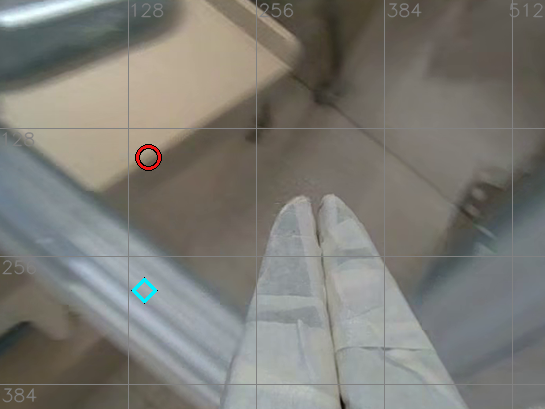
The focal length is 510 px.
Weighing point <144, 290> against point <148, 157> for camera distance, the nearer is point <144, 290>.
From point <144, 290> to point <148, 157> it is 20.0 cm.
